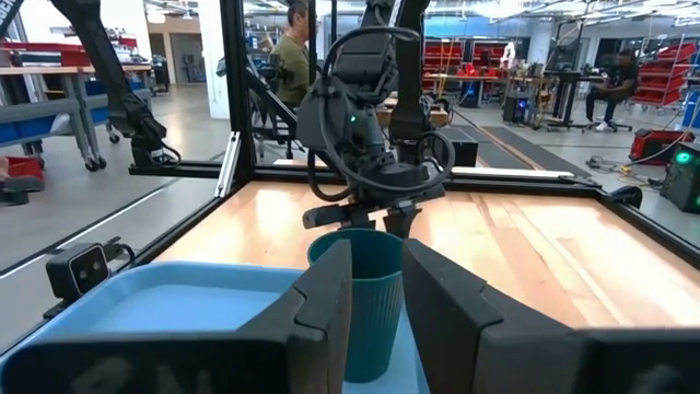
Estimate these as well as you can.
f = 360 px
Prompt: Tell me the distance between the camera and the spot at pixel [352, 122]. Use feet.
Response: about 1.2 feet

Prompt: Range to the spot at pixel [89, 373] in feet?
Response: about 0.1 feet

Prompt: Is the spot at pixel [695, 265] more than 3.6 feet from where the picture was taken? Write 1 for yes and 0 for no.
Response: 0

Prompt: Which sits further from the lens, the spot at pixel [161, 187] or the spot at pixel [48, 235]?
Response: the spot at pixel [161, 187]

